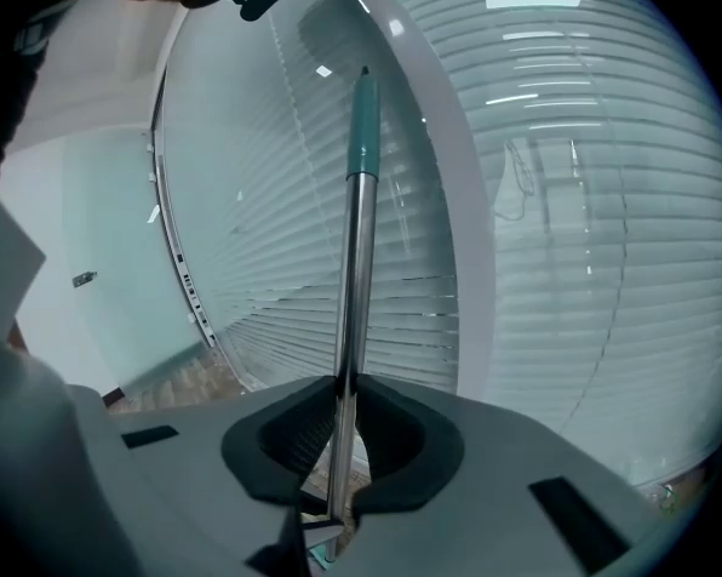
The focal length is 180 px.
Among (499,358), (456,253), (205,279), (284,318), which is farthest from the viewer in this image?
(205,279)

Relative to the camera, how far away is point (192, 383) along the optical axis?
920 mm

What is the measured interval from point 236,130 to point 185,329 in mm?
1819

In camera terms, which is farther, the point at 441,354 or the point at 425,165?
the point at 441,354

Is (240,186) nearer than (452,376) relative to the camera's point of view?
No

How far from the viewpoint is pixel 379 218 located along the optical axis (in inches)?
7.48

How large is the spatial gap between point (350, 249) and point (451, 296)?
5.37 inches

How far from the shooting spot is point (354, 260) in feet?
0.344

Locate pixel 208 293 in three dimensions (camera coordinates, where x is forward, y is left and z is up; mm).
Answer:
(619, 629, -25)

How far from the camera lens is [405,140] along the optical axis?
0.145m

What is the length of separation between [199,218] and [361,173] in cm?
62.6

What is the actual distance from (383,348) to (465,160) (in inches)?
9.67

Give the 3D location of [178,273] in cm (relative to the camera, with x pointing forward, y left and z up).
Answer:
(122.9, 166.8, 13.6)

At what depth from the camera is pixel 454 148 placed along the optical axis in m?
0.113

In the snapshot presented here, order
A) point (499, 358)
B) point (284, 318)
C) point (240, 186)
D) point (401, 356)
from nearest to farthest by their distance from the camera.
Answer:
point (499, 358) → point (401, 356) → point (240, 186) → point (284, 318)

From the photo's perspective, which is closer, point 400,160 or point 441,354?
point 400,160

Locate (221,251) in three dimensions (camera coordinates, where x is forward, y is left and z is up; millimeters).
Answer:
(424, 388, 103)

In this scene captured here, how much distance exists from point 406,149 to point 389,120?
0.036 metres

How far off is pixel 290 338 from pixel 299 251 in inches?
8.81

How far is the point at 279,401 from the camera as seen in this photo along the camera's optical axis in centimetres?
7.0

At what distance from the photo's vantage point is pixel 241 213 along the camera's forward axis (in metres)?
0.313

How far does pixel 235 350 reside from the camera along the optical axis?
0.707m

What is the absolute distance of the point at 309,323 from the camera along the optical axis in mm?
335
